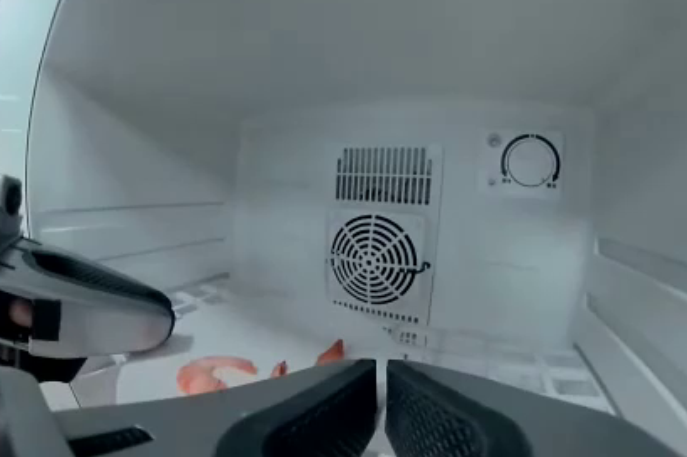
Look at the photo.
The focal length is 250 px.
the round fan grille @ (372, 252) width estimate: 3 inches
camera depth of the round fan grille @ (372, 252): 9 inches
